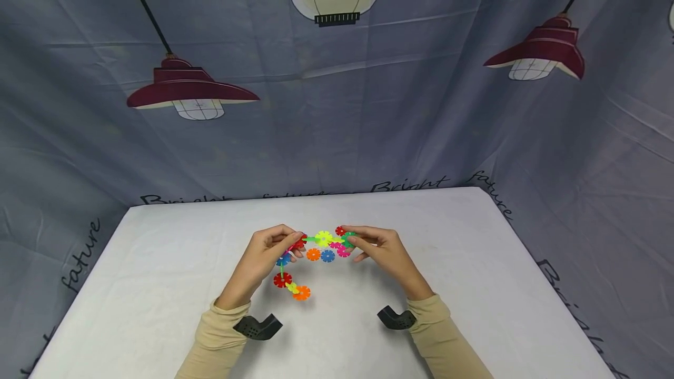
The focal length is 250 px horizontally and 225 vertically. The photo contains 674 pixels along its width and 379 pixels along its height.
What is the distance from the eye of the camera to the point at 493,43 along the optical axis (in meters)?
0.434

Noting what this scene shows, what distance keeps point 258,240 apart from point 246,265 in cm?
4.6

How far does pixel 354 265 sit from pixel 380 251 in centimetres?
17.1

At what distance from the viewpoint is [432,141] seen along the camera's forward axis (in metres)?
0.595

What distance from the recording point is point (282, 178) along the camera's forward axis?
24.20 inches

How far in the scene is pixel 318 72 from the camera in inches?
15.74

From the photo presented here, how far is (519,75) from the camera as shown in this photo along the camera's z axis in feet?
1.622

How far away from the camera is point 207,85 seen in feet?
1.274

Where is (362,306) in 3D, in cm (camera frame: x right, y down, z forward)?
(6.4, 26.3, 50.4)

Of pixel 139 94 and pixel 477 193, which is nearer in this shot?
pixel 139 94

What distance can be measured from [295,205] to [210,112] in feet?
1.121

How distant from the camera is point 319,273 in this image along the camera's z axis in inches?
21.74

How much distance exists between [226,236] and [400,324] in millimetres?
440

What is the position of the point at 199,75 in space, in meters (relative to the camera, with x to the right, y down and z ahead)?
(-0.199, -0.192, 0.373)

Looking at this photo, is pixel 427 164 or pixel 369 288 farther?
pixel 427 164

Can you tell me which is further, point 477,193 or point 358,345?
point 477,193

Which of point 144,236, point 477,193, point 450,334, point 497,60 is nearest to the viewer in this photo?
point 450,334

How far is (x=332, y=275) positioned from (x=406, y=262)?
0.657 feet

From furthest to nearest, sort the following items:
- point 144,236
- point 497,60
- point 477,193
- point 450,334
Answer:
point 477,193 > point 144,236 > point 497,60 > point 450,334

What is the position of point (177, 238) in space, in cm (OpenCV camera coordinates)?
(-37.7, 13.2, 60.5)

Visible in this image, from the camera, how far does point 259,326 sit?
370 mm

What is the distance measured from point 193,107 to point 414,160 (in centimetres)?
50.5

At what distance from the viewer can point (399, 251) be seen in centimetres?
41.7
